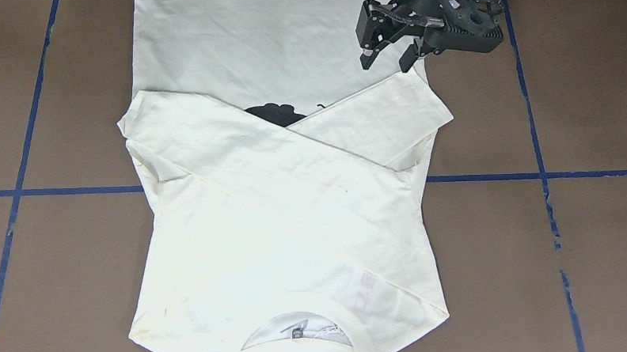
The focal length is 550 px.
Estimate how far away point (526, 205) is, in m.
0.840
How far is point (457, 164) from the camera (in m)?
0.857
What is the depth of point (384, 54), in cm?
93.2
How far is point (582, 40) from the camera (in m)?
0.968
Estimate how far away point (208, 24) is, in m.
0.946
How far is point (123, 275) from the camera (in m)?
0.770
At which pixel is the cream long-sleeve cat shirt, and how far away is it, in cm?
(281, 201), 81.6 cm
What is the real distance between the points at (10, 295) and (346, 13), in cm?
67.0
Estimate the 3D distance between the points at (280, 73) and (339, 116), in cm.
12.7
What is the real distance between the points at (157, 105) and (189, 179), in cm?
13.2
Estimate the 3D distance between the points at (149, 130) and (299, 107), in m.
0.237
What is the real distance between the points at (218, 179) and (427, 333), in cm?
37.1
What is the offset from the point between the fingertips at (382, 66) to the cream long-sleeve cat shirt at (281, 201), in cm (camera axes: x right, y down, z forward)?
-14.3, 19.5, 7.9
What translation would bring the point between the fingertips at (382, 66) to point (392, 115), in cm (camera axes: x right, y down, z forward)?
3.1, 6.7, 14.9
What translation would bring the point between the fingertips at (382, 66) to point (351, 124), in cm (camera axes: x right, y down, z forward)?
-3.5, 8.2, 14.0
